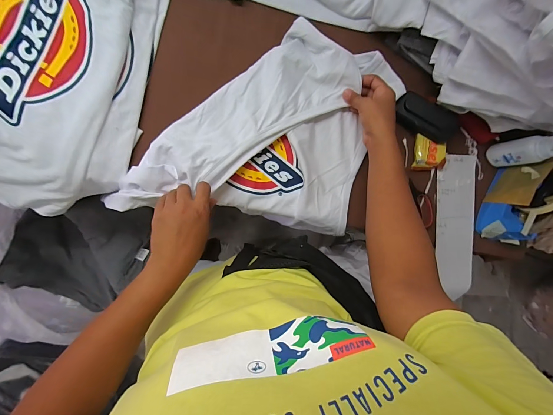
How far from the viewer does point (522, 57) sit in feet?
1.10

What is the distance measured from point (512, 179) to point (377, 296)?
14.99 inches

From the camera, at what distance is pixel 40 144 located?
1.200ft

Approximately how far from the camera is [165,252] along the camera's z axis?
1.042ft

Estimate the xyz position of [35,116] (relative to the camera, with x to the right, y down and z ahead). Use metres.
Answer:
(-0.330, -0.124, 0.358)

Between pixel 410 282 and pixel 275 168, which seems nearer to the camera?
pixel 410 282

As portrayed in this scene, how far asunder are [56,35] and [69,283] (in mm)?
669

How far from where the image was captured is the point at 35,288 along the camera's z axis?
0.71 metres

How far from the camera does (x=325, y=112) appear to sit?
0.45m

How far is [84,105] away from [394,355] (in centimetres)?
47.4

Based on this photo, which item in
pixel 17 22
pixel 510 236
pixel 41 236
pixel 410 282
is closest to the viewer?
pixel 410 282

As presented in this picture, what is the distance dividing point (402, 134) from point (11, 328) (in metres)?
0.98

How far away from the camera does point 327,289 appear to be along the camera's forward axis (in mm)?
363

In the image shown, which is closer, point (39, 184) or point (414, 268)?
point (414, 268)

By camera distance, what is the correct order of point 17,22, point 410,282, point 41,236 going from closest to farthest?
1. point 410,282
2. point 17,22
3. point 41,236

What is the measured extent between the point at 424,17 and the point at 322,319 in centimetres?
47.0

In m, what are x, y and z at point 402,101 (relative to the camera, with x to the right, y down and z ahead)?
(0.222, -0.187, 0.462)

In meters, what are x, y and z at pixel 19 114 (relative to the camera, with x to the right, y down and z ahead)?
(-0.348, -0.126, 0.355)

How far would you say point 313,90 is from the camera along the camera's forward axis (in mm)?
441

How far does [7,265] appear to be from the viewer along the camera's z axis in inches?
25.33

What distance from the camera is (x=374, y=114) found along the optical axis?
393 millimetres

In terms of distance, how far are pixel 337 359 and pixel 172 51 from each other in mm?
483

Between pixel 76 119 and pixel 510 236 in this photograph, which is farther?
pixel 510 236
